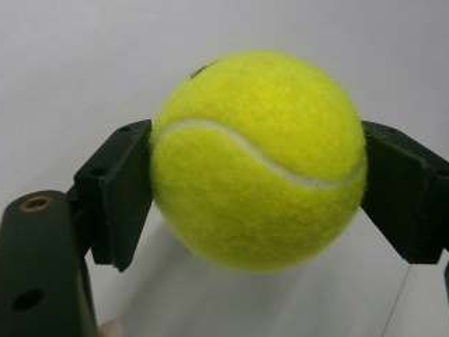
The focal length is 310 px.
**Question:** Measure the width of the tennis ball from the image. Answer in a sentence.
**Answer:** I'd say 0.06m.

